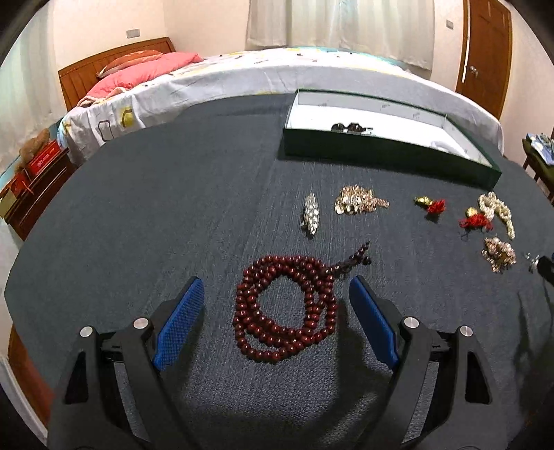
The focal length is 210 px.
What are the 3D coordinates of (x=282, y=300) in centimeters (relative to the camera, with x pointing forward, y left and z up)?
(12.9, -0.3, -4.9)

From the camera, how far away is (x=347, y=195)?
185mm

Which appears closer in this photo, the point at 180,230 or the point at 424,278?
the point at 424,278

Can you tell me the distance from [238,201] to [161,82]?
69.3 cm

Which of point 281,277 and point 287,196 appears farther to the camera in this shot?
point 287,196

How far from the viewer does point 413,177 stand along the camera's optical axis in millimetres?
208

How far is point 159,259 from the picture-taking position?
15.2cm

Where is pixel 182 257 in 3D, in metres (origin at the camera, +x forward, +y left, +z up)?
(0.153, 0.073, -0.027)

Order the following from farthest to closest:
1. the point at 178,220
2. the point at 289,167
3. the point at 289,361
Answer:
1. the point at 289,167
2. the point at 178,220
3. the point at 289,361

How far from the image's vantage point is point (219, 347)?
0.357 ft

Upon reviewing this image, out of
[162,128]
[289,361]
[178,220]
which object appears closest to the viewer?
[289,361]

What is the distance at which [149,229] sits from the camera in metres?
0.174

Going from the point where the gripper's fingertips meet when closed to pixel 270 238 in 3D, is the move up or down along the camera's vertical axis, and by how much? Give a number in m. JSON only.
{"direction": "up", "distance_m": 0.023}

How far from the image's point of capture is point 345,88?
46.5 cm

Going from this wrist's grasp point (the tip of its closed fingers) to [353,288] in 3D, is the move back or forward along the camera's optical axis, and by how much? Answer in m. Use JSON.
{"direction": "back", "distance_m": 0.022}

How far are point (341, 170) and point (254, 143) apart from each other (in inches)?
4.70

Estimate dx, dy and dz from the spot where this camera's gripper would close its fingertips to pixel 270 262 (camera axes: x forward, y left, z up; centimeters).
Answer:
(1.0, 0.4, 0.9)

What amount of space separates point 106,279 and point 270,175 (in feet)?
0.620

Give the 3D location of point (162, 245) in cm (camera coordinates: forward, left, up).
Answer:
(16.1, 9.7, -1.9)

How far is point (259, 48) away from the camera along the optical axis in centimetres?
140.3

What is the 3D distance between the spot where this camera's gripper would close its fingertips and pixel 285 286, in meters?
0.009

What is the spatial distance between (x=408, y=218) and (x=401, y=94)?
49.1 centimetres

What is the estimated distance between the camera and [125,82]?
68.9 cm

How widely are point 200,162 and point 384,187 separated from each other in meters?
0.211

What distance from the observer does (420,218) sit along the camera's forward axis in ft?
0.548

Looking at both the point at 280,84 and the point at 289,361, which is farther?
the point at 280,84

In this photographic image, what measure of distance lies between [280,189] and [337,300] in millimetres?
115
